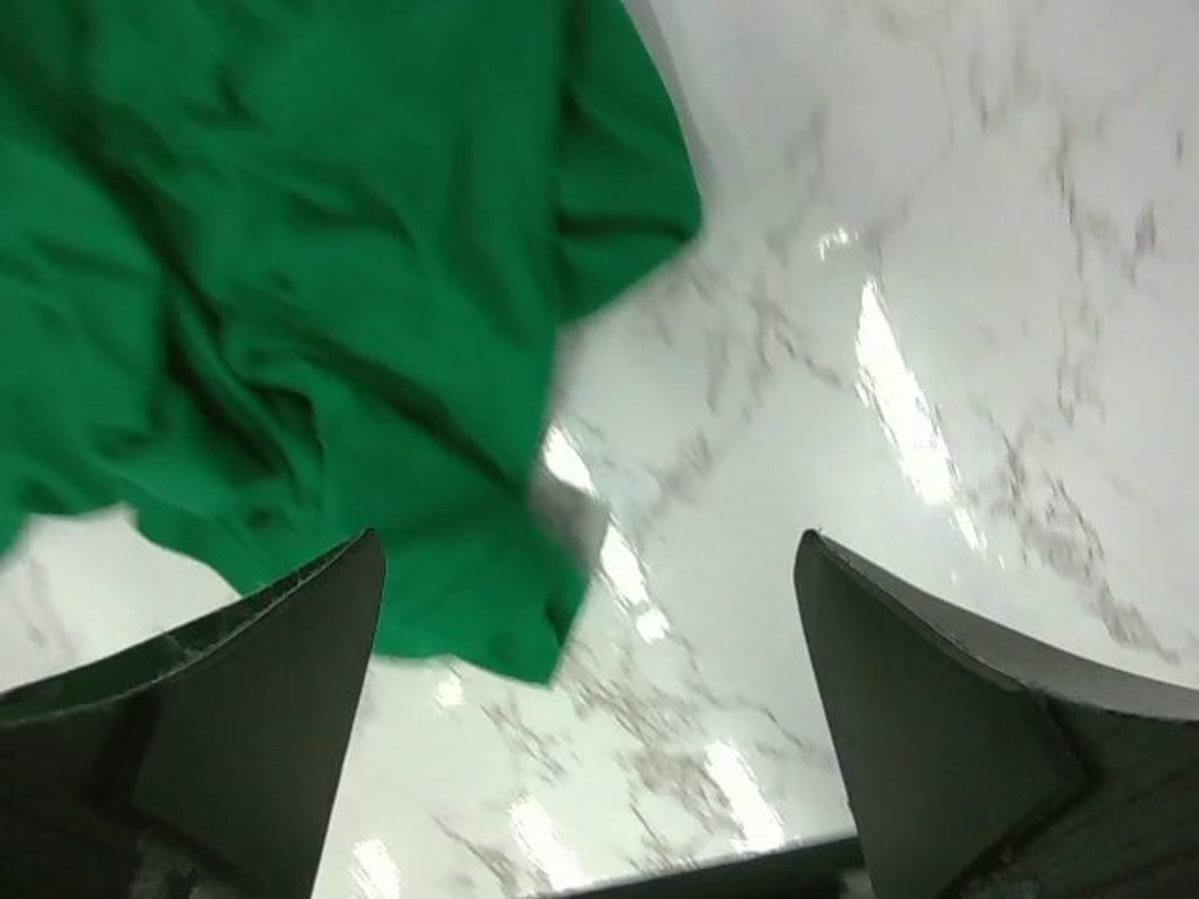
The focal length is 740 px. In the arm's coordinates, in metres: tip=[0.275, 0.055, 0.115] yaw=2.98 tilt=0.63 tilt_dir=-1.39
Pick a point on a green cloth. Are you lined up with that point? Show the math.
Green cloth: pixel (306, 229)
Going straight down, the gripper lands at: (660, 433)
Offset right in the image ≈ -0.109 m
Offset up in the image ≈ 0.066 m
Image right, in the arm's axes = (cos(yaw), sin(yaw)) = (cos(2.98), sin(2.98)) = (-0.987, 0.161)
Image up, in the arm's axes = (-sin(yaw), cos(yaw)) = (-0.161, -0.987)
Move = offset right * image right + offset up * image up = -0.109 * (-0.987, 0.161) + 0.066 * (-0.161, -0.987) = (0.097, -0.083) m
Goal = tip + move = (0.275, 0.055) + (0.097, -0.083) = (0.372, -0.028) m
Length of the move = sqrt(0.097^2 + (-0.083)^2) = 0.128 m
Lined up (within 0.02 m)? 0.128 >= 0.02, so no
